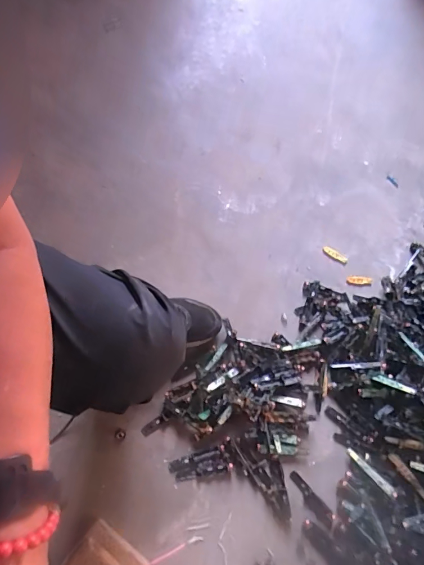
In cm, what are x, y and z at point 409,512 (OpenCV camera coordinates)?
(35.7, 42.1, 69.6)

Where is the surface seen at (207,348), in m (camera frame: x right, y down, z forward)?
(-0.012, 0.134, 0.768)

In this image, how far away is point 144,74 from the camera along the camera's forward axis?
109.8 centimetres

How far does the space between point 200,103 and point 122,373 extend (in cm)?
92.0

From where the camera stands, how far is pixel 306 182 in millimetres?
970

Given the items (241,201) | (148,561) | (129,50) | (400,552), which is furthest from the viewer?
(129,50)

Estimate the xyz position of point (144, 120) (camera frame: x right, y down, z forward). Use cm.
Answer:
(-18.4, -43.0, 104.2)

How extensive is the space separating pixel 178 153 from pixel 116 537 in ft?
2.70

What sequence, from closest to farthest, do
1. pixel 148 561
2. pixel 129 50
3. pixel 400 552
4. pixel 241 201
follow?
pixel 148 561 < pixel 400 552 < pixel 241 201 < pixel 129 50

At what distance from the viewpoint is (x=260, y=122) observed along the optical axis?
3.388 ft

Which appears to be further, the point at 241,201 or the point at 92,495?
the point at 241,201

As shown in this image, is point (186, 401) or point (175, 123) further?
point (175, 123)

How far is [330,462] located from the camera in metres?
0.74

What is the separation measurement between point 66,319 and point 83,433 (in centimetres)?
48.0

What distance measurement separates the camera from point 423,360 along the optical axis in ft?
2.43

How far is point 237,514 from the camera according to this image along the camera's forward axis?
679 millimetres

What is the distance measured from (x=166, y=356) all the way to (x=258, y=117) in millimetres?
890

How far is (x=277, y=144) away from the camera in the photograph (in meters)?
0.99

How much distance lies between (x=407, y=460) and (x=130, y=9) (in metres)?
1.32

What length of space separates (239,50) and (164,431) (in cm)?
104.8

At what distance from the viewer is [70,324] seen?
301 mm

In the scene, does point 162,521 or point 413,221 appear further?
point 413,221

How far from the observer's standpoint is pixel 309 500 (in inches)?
27.81
